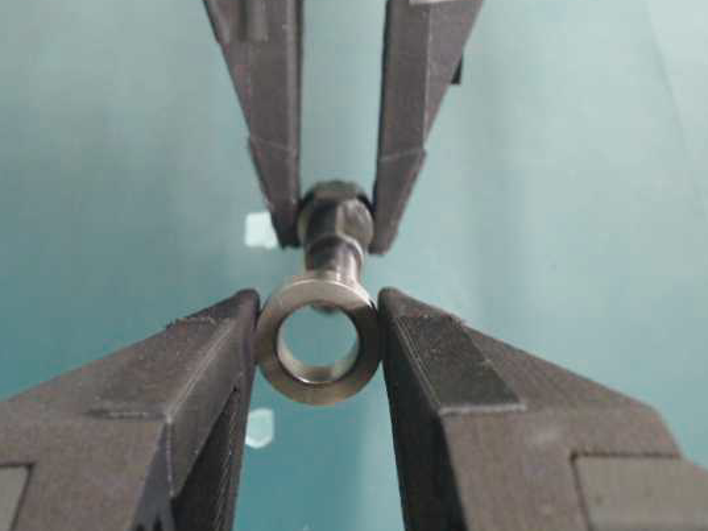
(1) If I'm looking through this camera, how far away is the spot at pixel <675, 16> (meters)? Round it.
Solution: 0.42 m.
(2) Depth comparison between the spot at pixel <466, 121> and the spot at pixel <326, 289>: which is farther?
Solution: The spot at pixel <466, 121> is the more distant one.
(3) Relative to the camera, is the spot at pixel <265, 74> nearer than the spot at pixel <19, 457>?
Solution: nope
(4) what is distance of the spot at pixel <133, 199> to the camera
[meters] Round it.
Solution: Roughly 0.31 m from the viewpoint.
